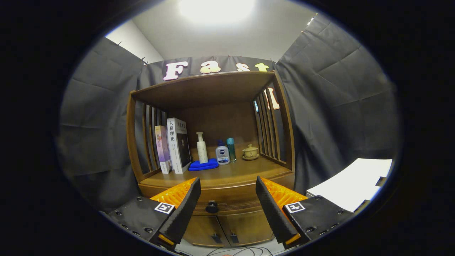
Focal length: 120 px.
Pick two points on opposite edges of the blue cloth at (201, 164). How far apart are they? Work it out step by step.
Physical size ≈ 13.2 cm
Edges: (189, 167), (218, 162)
Apparent size = √((218 - 189)² + (167 - 162)²) = 29 px
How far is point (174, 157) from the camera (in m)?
0.434
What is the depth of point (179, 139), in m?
0.479
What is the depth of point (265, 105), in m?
0.505
